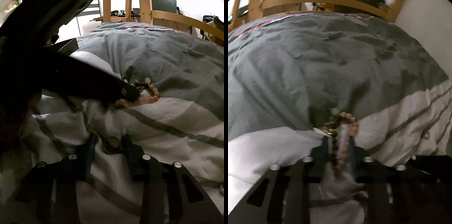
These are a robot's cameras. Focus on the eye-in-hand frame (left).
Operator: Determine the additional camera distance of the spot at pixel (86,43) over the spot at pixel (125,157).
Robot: about 28.1cm
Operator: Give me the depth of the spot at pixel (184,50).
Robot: about 22.1cm
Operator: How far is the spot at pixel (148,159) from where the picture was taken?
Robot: about 7.5cm
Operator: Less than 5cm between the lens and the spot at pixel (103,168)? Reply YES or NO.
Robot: NO
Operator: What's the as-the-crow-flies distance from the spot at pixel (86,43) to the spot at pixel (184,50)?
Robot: about 37.9cm
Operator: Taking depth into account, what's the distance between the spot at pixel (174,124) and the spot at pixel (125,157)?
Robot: about 6.9cm
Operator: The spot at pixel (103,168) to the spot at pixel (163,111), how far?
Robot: about 9.5cm
